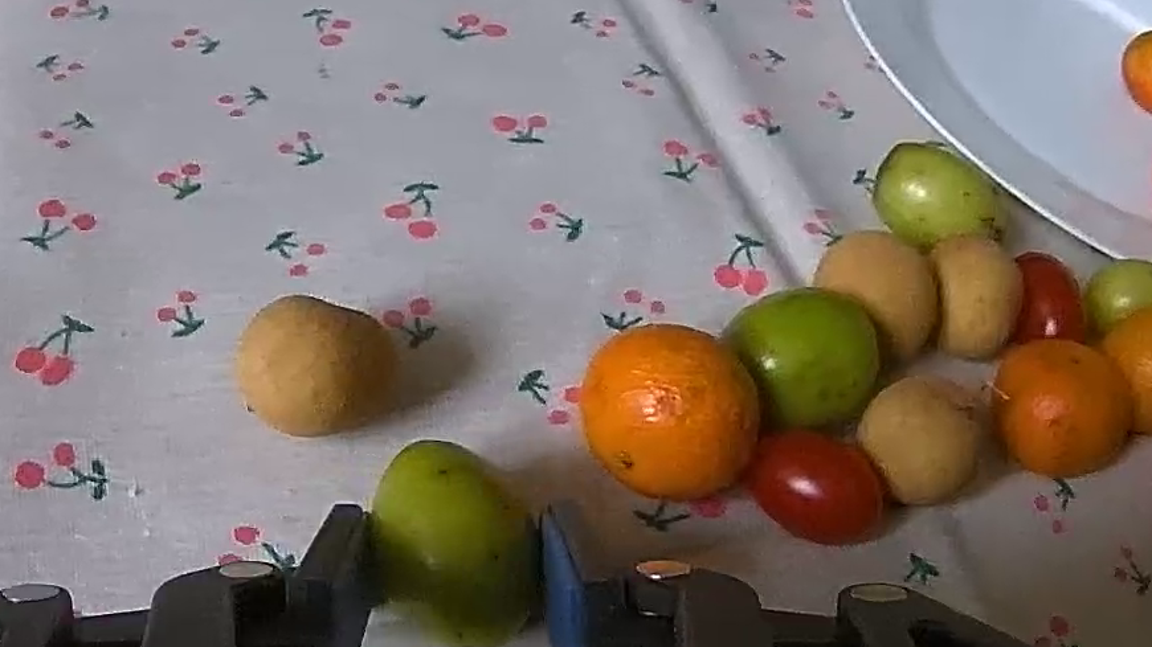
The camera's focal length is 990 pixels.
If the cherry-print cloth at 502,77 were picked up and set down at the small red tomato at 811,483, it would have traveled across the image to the right.
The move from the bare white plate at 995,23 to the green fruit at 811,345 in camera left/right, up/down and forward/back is 5 inches left, 4 inches down and 5 inches back.
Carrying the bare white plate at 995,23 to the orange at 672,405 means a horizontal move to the left in the frame.
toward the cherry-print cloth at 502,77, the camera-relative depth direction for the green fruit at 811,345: farther
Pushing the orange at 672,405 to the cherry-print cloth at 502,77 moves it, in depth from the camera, farther
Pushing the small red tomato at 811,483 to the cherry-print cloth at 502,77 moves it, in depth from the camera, farther
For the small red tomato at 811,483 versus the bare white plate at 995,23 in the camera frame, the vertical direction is down.
